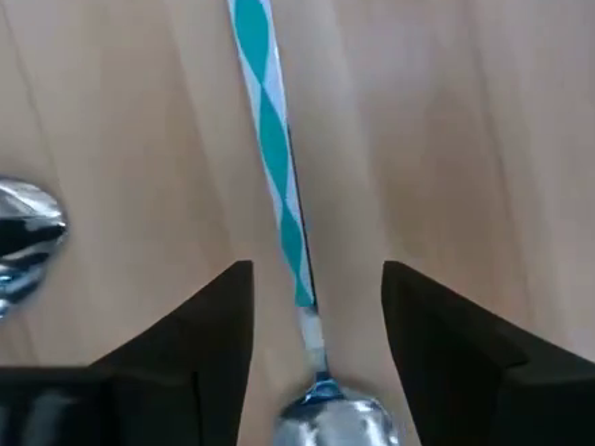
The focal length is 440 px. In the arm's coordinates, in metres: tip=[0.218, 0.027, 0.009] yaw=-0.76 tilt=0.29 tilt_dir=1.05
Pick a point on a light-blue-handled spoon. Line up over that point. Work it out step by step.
Light-blue-handled spoon: at (271, 164)
Spot straight below the gripper: (319, 268)
Gap right in the picture ≈ -0.013 m
Gap up in the picture ≈ 0.029 m
Picture right, in the arm's axes = (cos(yaw), sin(yaw)) = (cos(-0.76), sin(-0.76)) = (0.725, -0.689)
Picture up, in the arm's axes = (-sin(yaw), cos(yaw)) = (0.689, 0.725)
Move = gap right × picture right + gap up × picture up = -0.013 × (0.725, -0.689) + 0.029 × (0.689, 0.725) = (0.011, 0.030) m
New position = tip + move = (0.218, 0.027) + (0.011, 0.030) = (0.229, 0.057) m
Distance to move = √(0.011² + 0.030²) = 0.032 m
Lined up before moving (within 0.02 m)? 0.032 ≥ 0.02, so no
